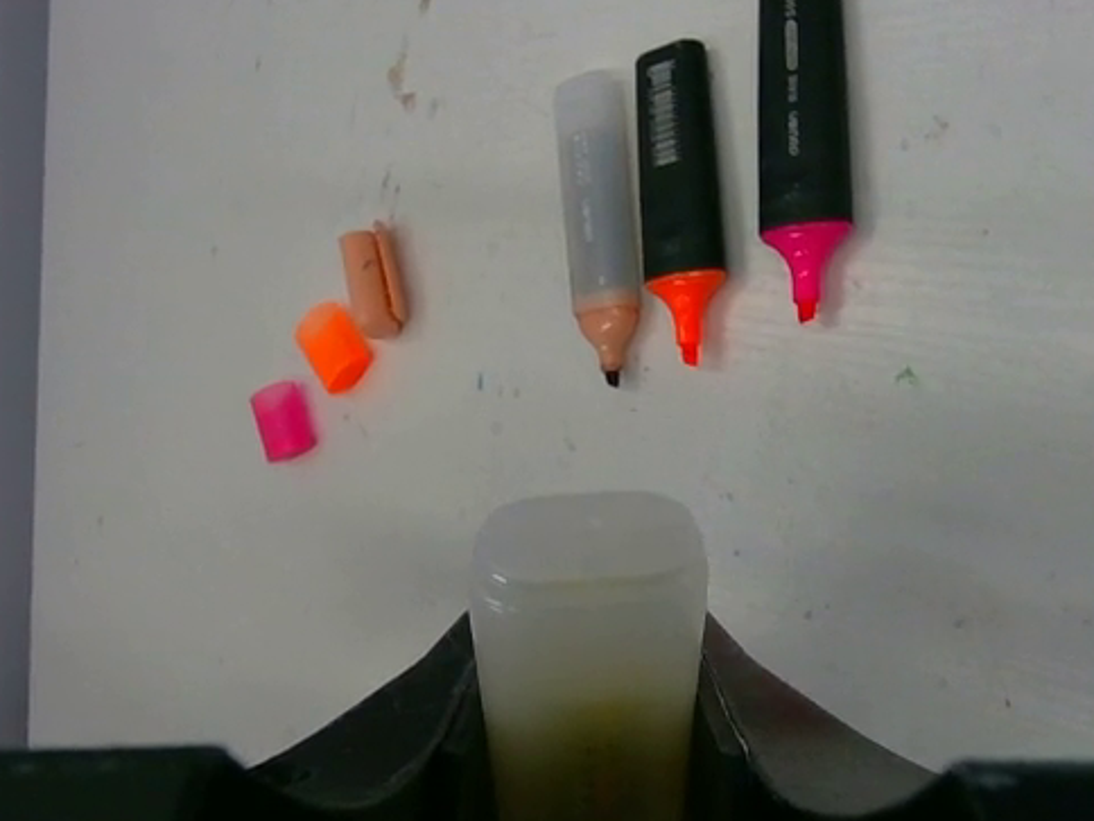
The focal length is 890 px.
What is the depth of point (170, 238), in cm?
44.8
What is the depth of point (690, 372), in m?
0.288
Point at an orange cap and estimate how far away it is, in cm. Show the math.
Pixel: (337, 351)
Endpoints: (310, 312), (357, 381)
Apparent span = √((357 − 310)² + (381 − 312)²) = 83 px
Actual span ≈ 3.5 cm
Distance from the camera = focal length × actual span / apparent span = 890 × 3.5 / 83 = 37.5 cm
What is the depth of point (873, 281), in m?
0.254
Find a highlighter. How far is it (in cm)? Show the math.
Pixel: (803, 143)
Endpoints: (760, 145), (848, 143)
Apparent span = √((848 − 760)² + (145 − 143)²) = 88 px
Actual span ≈ 2.4 cm
Distance from the camera = focal length × actual span / apparent span = 890 × 2.4 / 88 = 24.3 cm
